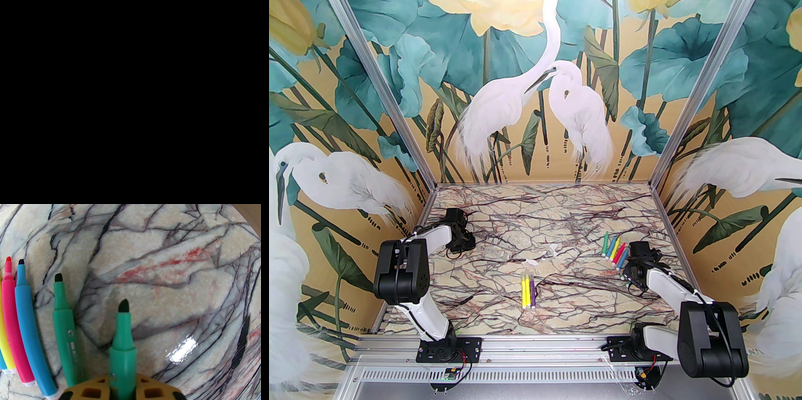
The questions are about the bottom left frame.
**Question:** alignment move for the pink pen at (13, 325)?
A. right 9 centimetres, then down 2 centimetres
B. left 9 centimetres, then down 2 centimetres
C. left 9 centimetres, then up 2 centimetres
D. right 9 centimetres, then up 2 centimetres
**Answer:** C. left 9 centimetres, then up 2 centimetres

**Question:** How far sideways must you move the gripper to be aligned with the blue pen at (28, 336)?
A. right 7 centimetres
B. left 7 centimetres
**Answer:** B. left 7 centimetres

